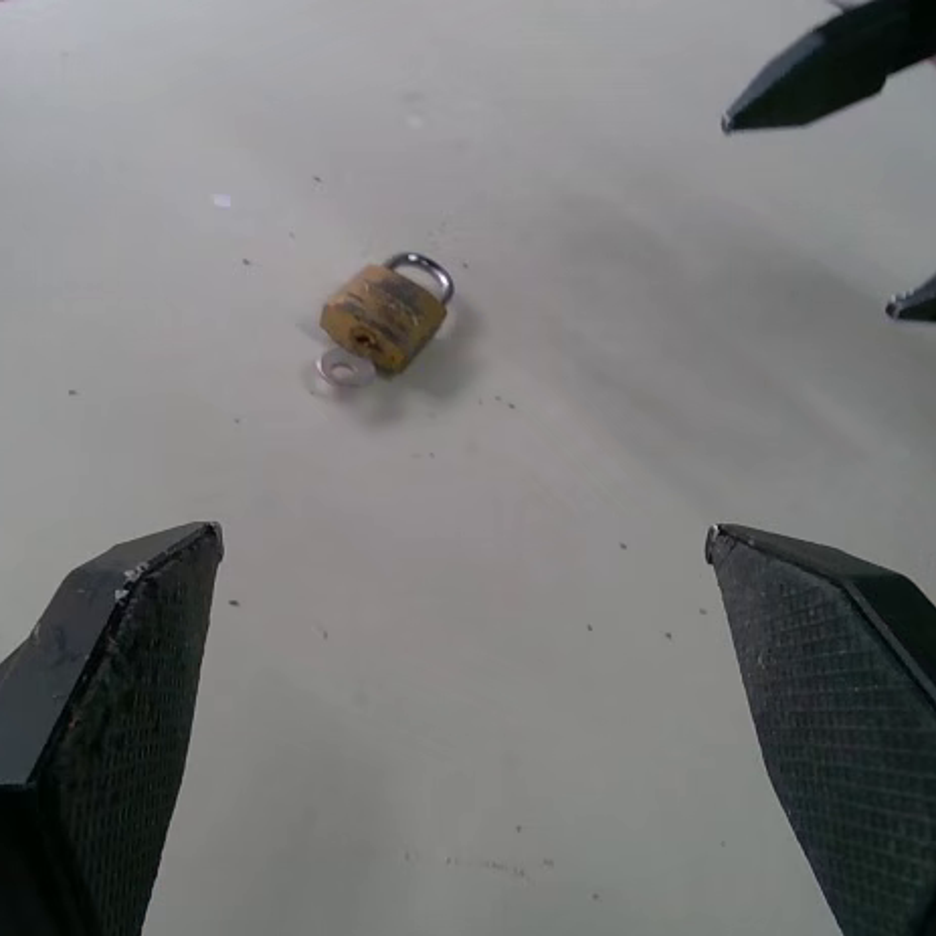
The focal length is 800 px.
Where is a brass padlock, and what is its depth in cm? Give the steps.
Pixel: (381, 318)
Edges: (356, 276), (429, 340)
Apparent size = √((429 - 356)² + (340 - 276)²) = 97 px
Real size ≈ 2.5 cm
Depth = focal length × real size / apparent size = 800 × 2.5 / 97 = 20.6 cm
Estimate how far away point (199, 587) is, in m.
0.094
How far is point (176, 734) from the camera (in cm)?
8.3
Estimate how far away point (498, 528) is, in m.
0.184
